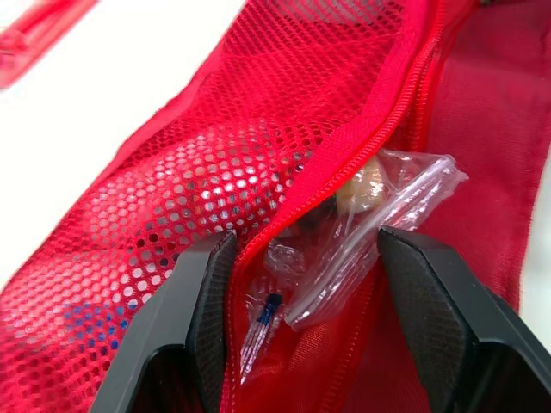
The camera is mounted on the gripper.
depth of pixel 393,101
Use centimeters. 10.2 centimetres
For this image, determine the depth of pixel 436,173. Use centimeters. 10.4 centimetres
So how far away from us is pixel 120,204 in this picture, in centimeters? 11.3 centimetres
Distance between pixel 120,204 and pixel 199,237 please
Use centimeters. 3.3 centimetres
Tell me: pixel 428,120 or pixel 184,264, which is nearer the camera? pixel 184,264
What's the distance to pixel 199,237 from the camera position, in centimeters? 10.3 centimetres
